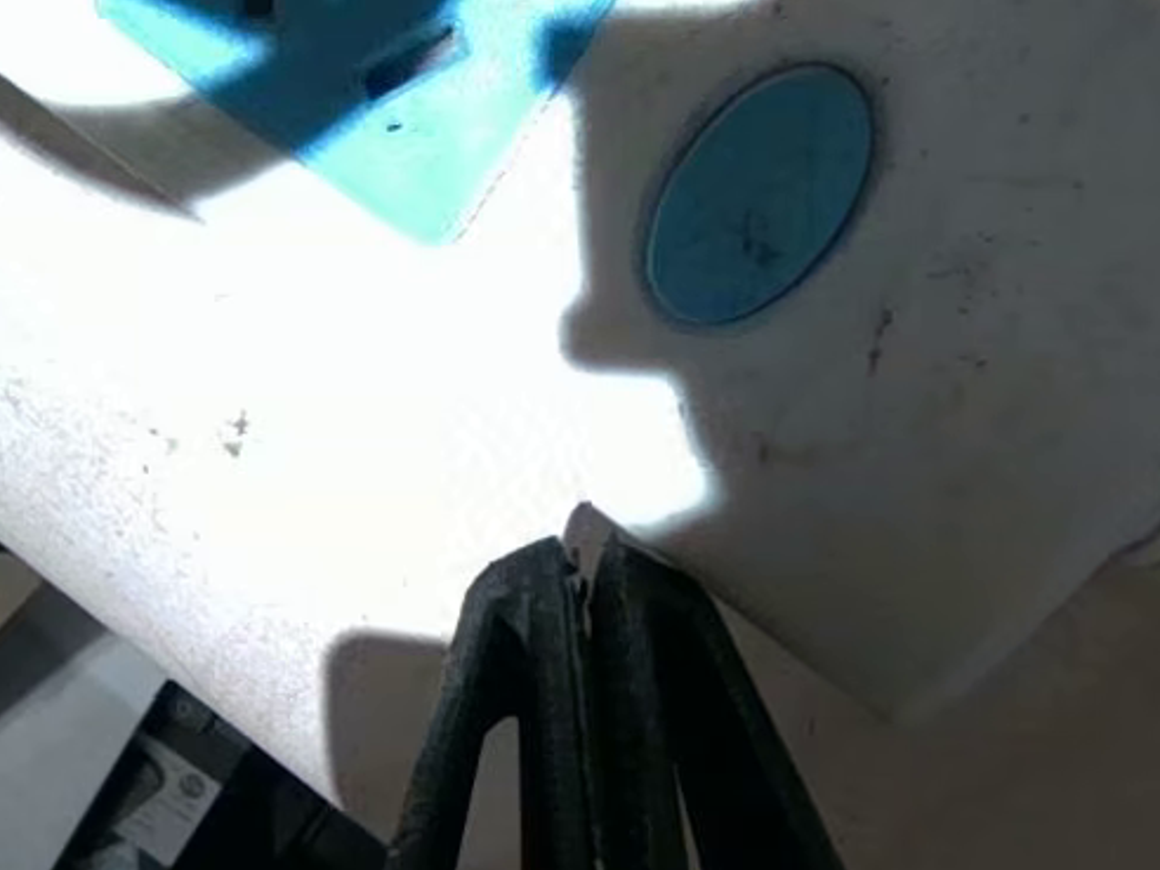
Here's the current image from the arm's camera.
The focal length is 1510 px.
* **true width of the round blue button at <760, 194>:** 1.4 cm
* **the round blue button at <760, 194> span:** 2.1 cm
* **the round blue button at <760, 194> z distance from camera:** 11.3 cm
